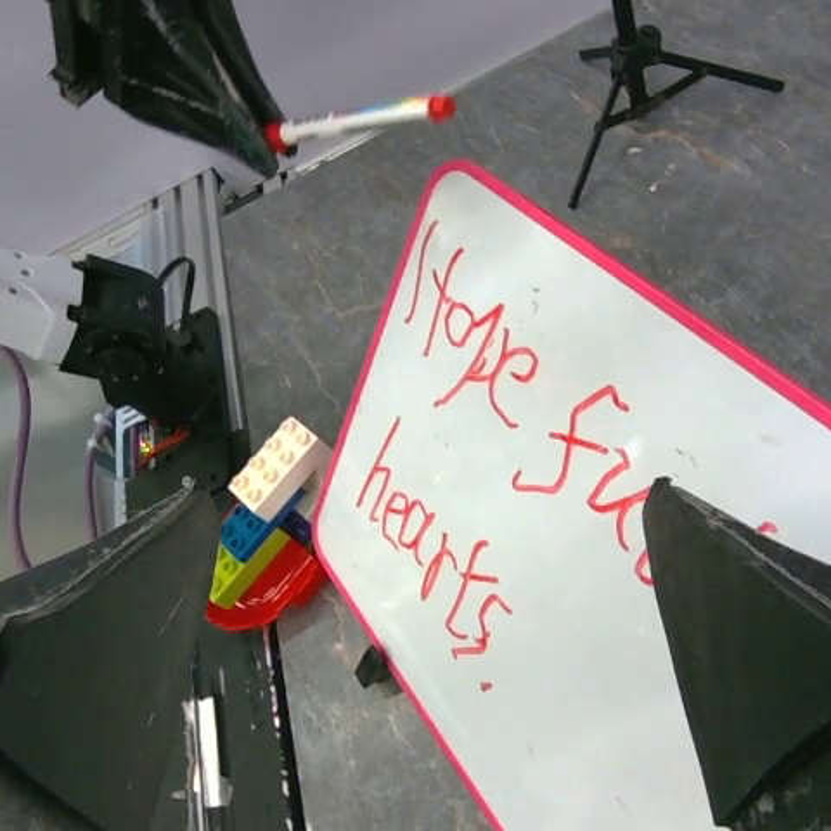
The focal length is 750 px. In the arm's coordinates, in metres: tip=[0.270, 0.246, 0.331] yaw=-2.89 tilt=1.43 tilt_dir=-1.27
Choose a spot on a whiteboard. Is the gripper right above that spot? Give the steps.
Whiteboard: pixel (476, 544)
Where the gripper would land: (602, 698)
Offset right in the picture ≈ -0.057 m
Offset up in the picture ≈ 0.080 m
Picture right, in the arm's axes = (cos(yaw), sin(yaw)) = (cos(-2.89), sin(-2.89)) = (-0.969, -0.249)
Picture up, in the arm's axes = (-sin(yaw), cos(yaw)) = (0.249, -0.969)
Move = offset right · picture right + offset up · picture up = -0.057 · (-0.969, -0.249) + 0.080 · (0.249, -0.969) = (0.075, -0.063) m
New position = tip + move = (0.270, 0.246) + (0.075, -0.063) = (0.345, 0.183) m
Length of the move = √(0.075² + (-0.063)²) = 0.098 m
Lined up (within 0.02 m)? 0.098 ≥ 0.02, so no
